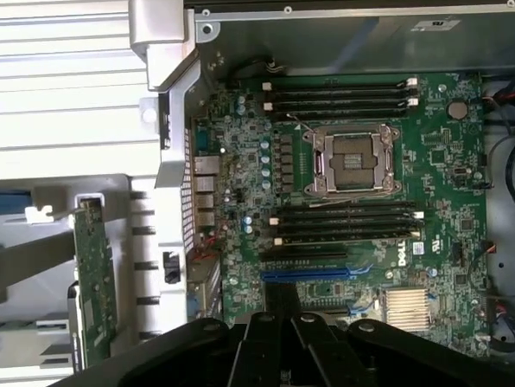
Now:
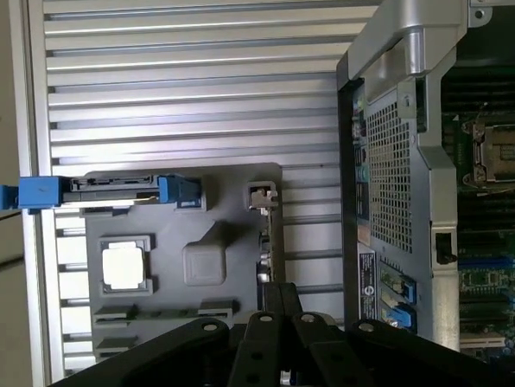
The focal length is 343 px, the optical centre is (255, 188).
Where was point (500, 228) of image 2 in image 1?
[344, 239]
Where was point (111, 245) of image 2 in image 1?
out of view
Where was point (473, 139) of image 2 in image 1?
[313, 149]
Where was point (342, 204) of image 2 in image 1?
hidden
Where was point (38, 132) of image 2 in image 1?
out of view
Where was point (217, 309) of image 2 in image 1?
[56, 320]
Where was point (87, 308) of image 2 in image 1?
out of view
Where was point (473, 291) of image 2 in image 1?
[317, 302]
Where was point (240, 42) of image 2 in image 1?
[88, 53]
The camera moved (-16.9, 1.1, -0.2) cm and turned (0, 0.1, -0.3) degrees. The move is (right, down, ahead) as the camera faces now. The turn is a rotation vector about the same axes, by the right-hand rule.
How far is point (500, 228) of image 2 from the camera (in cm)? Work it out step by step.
Match in image 1: (344, 239)
Lens distortion: small
Corrected for the turn = (344, 239) rotated by (0, -0.1, 0.3) degrees = (343, 239)
Disparity in x = 343 - 500 = -157 px
Pixels from centre = 343 - 255 = 88 px
Depth = (focal length * move right - pixels from centre * move ahead) / disparity = (343 * (-16.9) - 88 * (-0.2)) / (-157) = (-5796.7 - (-17.6)) / (-157) = -5779.1 / (-157) = 36.8 cm
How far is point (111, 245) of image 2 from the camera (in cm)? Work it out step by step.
Match in image 1: out of view, so can't triangulate
Estimated depth ~ 36.0 cm
